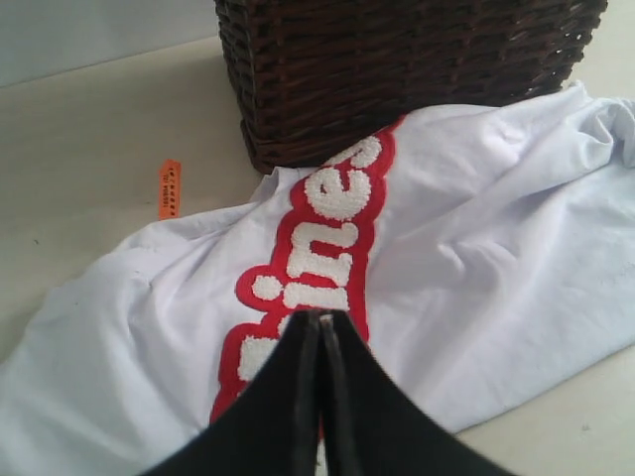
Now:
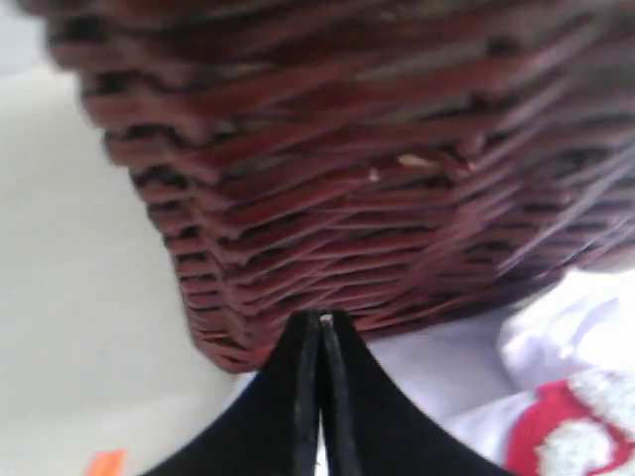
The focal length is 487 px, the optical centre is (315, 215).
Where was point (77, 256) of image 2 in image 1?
[192, 139]
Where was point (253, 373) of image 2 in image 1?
[289, 176]
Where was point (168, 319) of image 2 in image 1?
[242, 164]
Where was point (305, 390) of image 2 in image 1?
on the gripper
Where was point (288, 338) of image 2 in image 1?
on the gripper
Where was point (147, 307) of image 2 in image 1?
[231, 159]
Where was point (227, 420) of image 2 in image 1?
on the gripper
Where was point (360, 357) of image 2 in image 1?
on the gripper
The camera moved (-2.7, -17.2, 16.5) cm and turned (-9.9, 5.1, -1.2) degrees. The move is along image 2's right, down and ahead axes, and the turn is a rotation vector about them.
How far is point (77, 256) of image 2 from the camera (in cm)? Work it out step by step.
Same point in image 1: (192, 139)
Lens distortion: small
Corrected for the turn = (192, 139) rotated by (9.9, -5.1, 1.2) degrees = (141, 43)
Parallax in y = 43 - 256 = -213 px
Pixels from centre = 43 - 215 = -172 px
Depth = (focal length * move down - pixels from centre * move ahead) / parallax = (487 * (-17.2) - (-172) * 16.5) / (-213) = (-8376.4 - (-2838)) / (-213) = -5538.4 / (-213) = 26.0 cm
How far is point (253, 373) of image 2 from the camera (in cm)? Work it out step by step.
Same point in image 1: (289, 176)
Lens distortion: small
Corrected for the turn = (289, 176) rotated by (9.9, -5.1, 1.2) degrees = (245, 87)
Parallax in y = 87 - 373 = -286 px
Pixels from centre = 87 - 215 = -128 px
Depth = (focal length * move down - pixels from centre * move ahead) / parallax = (487 * (-17.2) - (-128) * 16.5) / (-286) = (-8376.4 - (-2112)) / (-286) = -6264.4 / (-286) = 21.9 cm
